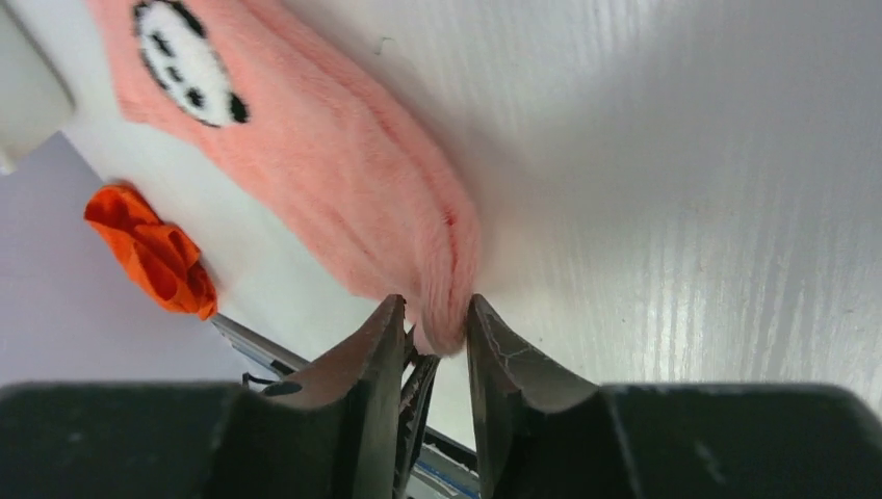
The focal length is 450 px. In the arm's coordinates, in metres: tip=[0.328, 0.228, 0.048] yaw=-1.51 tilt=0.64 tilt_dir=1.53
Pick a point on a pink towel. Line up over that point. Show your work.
Pink towel: pixel (231, 77)
Where the gripper would land: (471, 261)
Gap right in the image: about -0.119 m
Gap up in the image: about 0.035 m
Image right, in the arm's axes = (cos(yaw), sin(yaw)) = (cos(-1.51), sin(-1.51)) = (0.061, -0.998)
Image up, in the arm's axes = (-sin(yaw), cos(yaw)) = (0.998, 0.061)
Move = gap right * image right + gap up * image up = -0.119 * (0.061, -0.998) + 0.035 * (0.998, 0.061) = (0.028, 0.121) m
Goal = tip + move = (0.328, 0.228) + (0.028, 0.121) = (0.356, 0.349) m
Distance to move = sqrt(0.028^2 + 0.121^2) = 0.124 m
Lined up before the move (within 0.02 m)? 0.124 >= 0.02, so no
